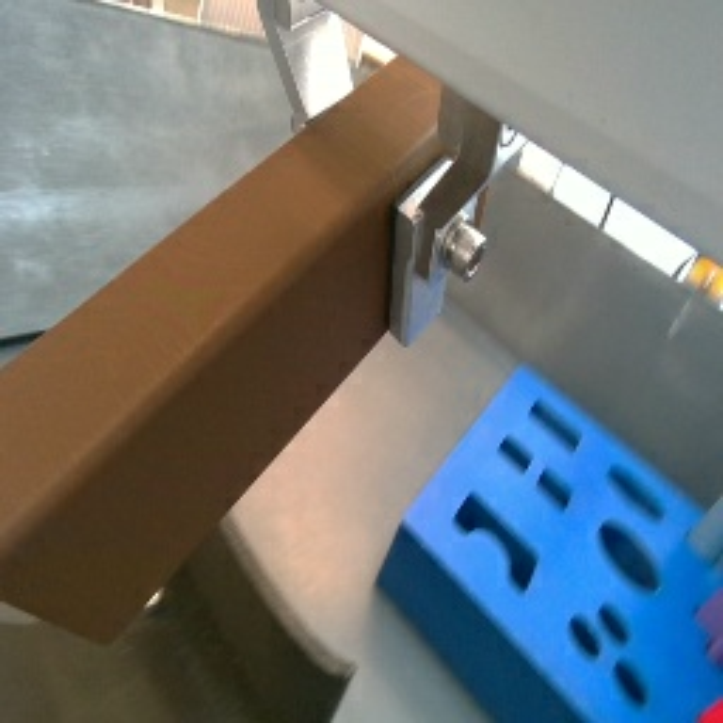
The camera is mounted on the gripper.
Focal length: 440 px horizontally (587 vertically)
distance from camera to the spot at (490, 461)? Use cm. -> 32cm
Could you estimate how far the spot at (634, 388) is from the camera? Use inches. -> 18in
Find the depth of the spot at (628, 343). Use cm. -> 47cm
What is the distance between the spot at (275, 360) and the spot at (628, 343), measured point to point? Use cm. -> 48cm
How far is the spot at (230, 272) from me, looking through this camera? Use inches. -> 4in
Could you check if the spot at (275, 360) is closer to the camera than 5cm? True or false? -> false
